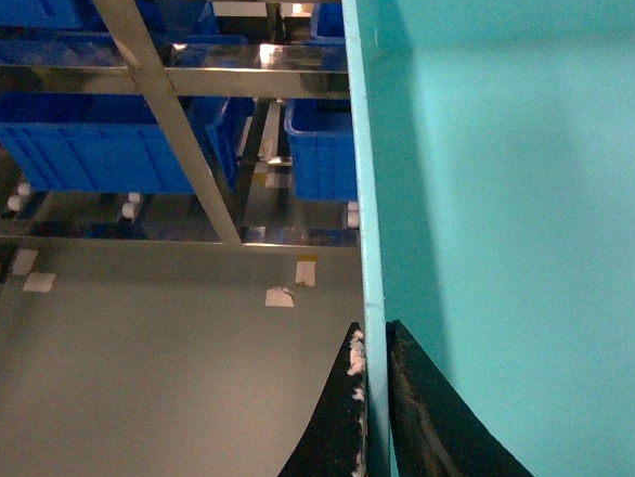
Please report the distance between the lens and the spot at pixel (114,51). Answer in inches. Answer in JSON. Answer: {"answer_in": 18.4}
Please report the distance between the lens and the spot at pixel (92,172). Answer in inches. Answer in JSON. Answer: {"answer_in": 33.7}
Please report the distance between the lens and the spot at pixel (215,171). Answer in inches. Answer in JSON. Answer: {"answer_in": 25.6}
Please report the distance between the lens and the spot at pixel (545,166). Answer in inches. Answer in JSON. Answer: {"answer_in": 7.8}
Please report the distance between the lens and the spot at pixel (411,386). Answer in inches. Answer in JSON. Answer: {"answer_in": 3.0}
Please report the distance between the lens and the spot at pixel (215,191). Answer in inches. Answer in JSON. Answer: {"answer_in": 26.7}
